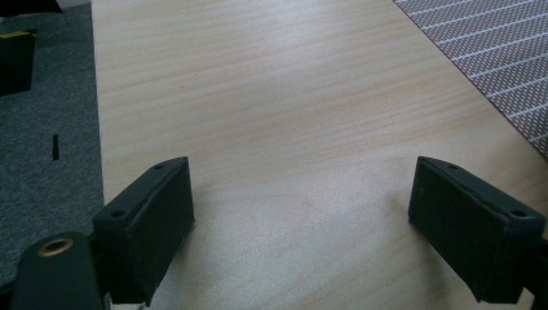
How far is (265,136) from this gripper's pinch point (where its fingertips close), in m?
0.021

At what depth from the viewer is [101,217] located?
0.060 metres

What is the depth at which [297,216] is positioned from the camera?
0.334 feet

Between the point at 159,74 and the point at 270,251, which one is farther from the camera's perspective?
the point at 159,74

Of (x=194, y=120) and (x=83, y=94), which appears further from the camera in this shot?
(x=83, y=94)

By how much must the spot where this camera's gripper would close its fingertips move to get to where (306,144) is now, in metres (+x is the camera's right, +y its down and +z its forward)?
(0.004, -0.012, 0.003)

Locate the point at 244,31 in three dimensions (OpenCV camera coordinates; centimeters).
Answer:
(-1.6, -6.7, 15.1)

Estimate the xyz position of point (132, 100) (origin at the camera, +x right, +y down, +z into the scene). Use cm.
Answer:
(-6.5, -2.5, 12.8)

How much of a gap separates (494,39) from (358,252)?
0.141m

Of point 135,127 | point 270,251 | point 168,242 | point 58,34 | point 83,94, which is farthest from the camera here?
point 58,34

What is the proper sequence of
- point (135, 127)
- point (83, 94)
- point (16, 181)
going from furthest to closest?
point (83, 94), point (16, 181), point (135, 127)

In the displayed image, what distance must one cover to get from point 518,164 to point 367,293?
0.273 feet

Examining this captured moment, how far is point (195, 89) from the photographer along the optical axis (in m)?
0.131

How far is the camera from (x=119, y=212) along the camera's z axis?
62mm

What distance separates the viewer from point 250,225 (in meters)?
0.100

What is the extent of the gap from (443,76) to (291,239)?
0.109 metres

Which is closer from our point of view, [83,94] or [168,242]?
[168,242]

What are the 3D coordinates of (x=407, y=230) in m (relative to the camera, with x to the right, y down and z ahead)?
(0.047, 0.027, 0.099)

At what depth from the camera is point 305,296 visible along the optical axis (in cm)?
8.9

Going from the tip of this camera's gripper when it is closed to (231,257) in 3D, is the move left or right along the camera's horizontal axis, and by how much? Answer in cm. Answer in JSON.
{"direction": "left", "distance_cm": 2.4}

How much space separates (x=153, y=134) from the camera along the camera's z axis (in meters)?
0.119

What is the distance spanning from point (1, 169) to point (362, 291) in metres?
1.102

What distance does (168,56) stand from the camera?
0.466 ft

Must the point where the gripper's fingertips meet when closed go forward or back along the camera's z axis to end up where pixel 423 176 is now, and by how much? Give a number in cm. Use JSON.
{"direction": "back", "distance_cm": 3.3}

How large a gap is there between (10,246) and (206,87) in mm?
905

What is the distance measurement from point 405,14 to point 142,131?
15.3 centimetres

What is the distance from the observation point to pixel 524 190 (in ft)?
0.351
